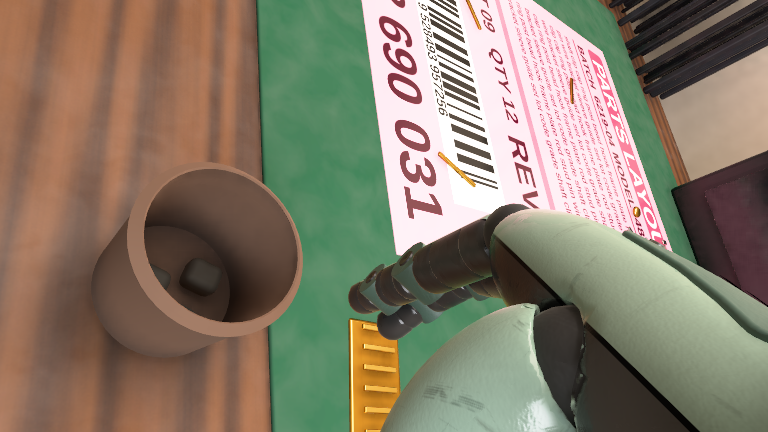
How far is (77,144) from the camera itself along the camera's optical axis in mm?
384

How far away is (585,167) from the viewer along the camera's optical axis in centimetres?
95.3

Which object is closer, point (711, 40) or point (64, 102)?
point (64, 102)

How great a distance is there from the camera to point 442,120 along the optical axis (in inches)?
27.62

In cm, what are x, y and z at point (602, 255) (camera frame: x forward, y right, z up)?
(8.3, 3.4, -0.6)

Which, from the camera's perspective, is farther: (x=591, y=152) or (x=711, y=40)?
(x=711, y=40)

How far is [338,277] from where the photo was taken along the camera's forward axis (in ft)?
1.604

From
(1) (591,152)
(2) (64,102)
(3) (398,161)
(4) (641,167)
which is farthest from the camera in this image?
(4) (641,167)

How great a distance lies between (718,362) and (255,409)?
387 mm

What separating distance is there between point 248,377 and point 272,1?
39.1 centimetres

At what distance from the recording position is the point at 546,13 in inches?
44.16

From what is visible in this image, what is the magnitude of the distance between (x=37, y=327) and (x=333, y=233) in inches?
9.78

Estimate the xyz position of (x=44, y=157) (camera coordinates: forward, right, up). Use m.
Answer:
(0.366, -0.234, 0.040)

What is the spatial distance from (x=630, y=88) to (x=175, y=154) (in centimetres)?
121.6

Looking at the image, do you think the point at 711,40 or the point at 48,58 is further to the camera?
the point at 711,40

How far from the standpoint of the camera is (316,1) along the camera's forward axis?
621mm

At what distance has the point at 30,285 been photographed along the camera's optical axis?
1.091ft

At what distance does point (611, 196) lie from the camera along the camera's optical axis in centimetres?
98.2

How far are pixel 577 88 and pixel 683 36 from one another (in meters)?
0.755

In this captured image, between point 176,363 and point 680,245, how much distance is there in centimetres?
108.9

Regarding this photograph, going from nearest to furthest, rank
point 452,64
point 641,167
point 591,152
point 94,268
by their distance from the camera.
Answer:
point 94,268
point 452,64
point 591,152
point 641,167

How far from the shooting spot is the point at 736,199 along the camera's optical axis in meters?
1.114

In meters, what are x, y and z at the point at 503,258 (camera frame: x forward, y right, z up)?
(0.102, 0.023, -0.008)
